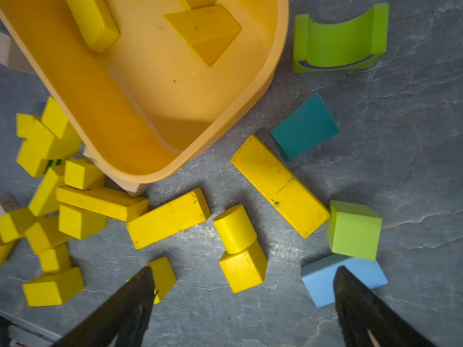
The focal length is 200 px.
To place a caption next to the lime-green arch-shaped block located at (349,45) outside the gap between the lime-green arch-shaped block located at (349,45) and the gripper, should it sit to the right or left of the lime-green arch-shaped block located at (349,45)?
right
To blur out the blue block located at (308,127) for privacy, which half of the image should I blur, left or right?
right
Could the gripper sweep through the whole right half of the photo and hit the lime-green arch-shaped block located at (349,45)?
yes
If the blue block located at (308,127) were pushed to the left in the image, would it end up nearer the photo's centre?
yes
